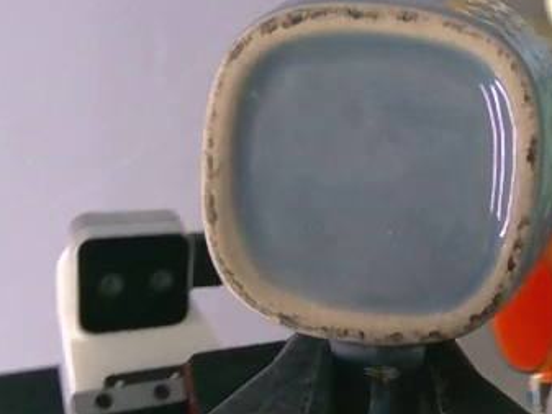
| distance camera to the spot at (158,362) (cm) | 27.8 |
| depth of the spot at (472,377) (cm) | 9.9 |
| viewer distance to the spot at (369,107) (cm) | 8.8 |
